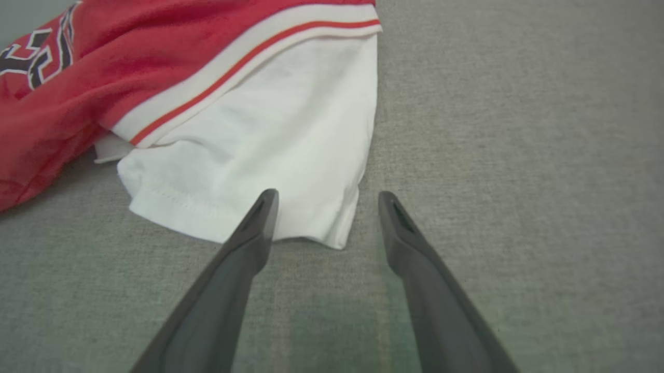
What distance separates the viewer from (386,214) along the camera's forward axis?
0.10 m

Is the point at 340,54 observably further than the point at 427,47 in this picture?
No

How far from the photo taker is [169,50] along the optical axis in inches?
4.60

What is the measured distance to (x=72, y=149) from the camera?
124 millimetres

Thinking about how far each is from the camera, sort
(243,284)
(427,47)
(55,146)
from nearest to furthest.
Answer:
(243,284), (55,146), (427,47)

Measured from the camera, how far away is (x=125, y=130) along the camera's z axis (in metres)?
0.12

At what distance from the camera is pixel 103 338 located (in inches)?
4.09

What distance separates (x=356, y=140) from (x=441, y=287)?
0.244 ft

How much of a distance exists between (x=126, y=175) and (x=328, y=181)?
9.3cm

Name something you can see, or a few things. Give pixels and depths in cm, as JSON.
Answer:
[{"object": "white sleeve", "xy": [270, 151], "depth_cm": 12.1}]

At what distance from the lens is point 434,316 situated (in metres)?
0.06

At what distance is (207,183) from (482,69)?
0.539 feet

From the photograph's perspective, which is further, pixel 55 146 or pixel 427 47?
pixel 427 47

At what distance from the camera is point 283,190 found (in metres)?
0.12

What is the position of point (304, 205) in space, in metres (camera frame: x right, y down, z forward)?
(-0.012, 0.010, 0.110)

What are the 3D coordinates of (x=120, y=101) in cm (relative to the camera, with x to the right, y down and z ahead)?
(-10.0, -3.9, 11.7)

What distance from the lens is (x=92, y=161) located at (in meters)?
0.15

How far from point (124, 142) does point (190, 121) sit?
0.171 feet
